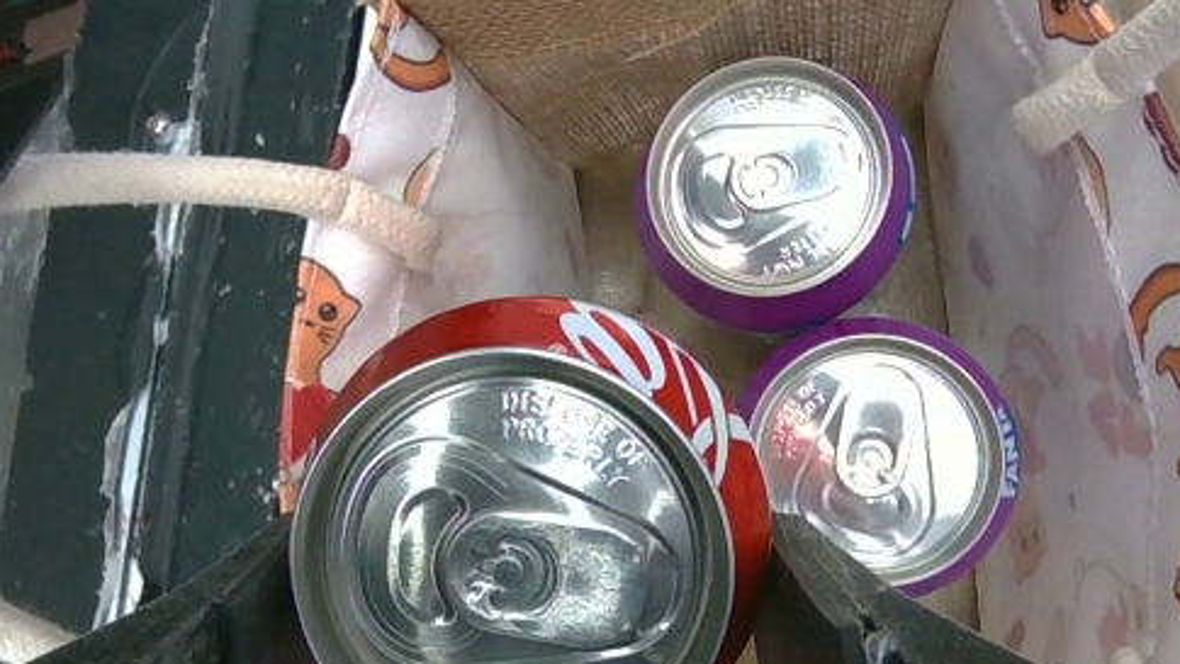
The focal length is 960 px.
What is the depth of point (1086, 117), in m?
0.172
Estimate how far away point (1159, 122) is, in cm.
16.0
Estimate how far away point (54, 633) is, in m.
0.161
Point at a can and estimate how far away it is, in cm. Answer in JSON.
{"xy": [529, 541], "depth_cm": 11.4}
